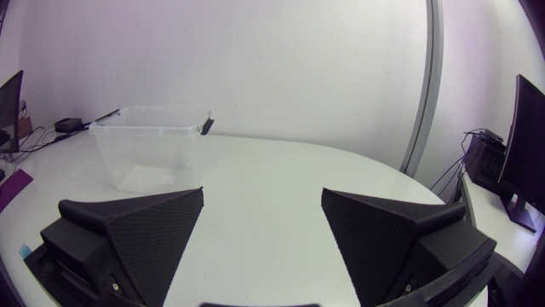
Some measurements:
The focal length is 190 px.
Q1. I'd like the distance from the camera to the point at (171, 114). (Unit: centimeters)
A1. 47.7 cm

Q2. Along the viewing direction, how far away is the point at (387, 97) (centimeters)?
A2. 71.6 cm

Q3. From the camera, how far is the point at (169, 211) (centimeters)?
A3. 6.6 cm

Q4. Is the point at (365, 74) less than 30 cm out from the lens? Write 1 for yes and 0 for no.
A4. 0

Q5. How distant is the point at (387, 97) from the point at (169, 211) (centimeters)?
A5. 89.8 cm

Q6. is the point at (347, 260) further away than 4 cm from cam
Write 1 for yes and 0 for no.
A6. 1

